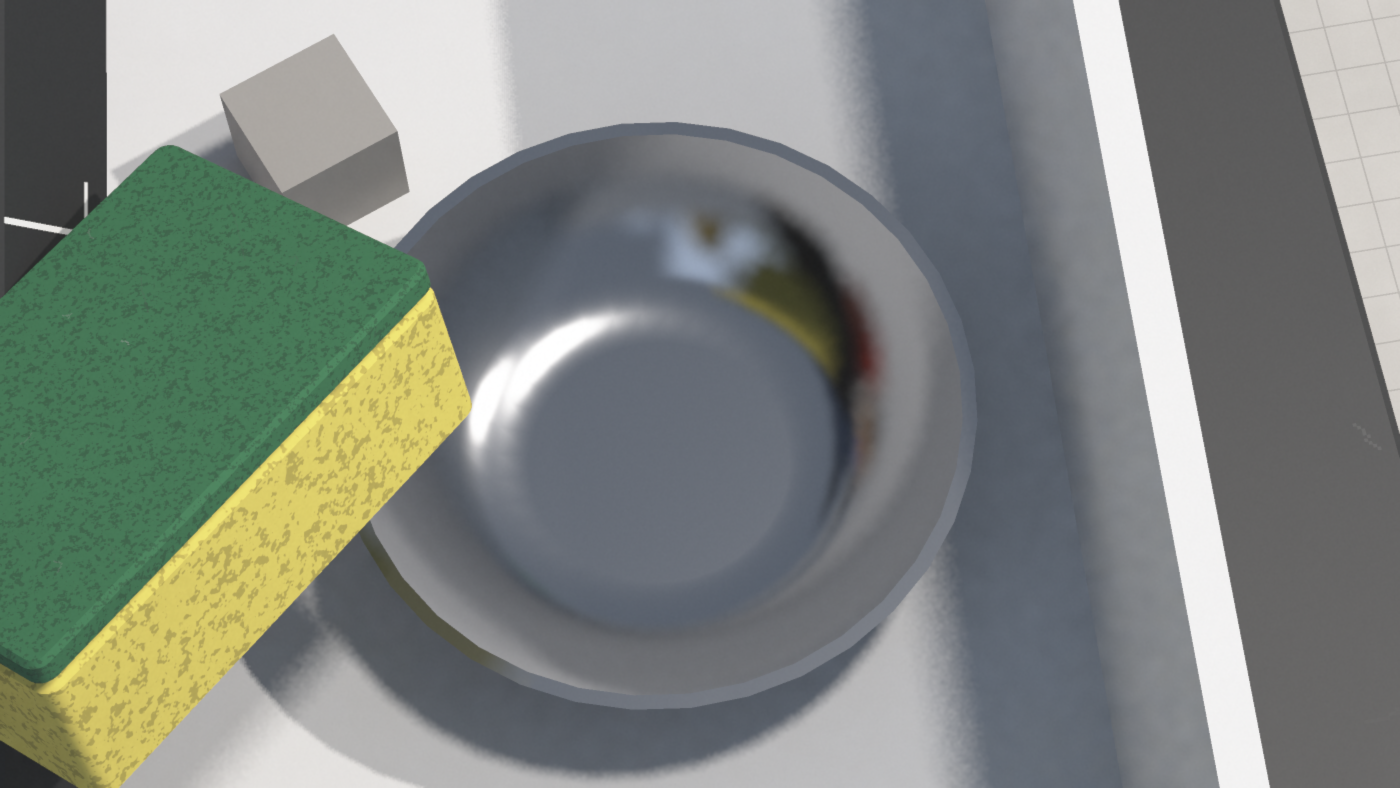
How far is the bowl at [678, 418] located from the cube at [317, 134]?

9.8 cm.

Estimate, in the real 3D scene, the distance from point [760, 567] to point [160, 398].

16.7 cm.

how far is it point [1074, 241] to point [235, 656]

19.0 cm.

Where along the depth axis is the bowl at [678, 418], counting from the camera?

76.7 cm.

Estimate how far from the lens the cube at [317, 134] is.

77.0 cm.

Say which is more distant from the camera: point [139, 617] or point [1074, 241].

Point [1074, 241].

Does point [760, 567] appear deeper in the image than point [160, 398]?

Yes.

